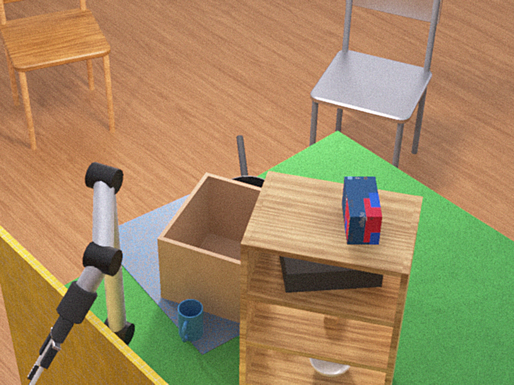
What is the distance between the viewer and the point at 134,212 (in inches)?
171.66

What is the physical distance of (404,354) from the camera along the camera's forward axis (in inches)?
103.05

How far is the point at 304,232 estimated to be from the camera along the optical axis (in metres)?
2.082

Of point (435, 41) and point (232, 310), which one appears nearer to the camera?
point (232, 310)

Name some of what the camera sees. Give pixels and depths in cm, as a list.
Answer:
- box (361, 210): 202.0 cm

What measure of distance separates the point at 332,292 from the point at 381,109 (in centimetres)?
214.3

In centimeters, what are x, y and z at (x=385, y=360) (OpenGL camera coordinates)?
(28.1, -36.9, -220.3)

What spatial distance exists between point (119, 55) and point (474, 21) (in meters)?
1.996

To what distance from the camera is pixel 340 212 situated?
2132 millimetres

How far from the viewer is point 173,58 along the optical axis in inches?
208.96

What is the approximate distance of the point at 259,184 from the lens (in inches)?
119.04

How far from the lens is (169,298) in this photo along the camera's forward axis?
274.4cm

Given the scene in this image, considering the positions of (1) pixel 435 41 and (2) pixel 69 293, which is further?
(1) pixel 435 41

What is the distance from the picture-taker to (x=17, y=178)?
4525 mm

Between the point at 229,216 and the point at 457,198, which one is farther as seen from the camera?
the point at 457,198

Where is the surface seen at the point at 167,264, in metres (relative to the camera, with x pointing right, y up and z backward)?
(-0.237, -0.190, -2.660)

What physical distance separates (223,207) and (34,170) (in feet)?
6.366

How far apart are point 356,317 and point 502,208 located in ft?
8.164
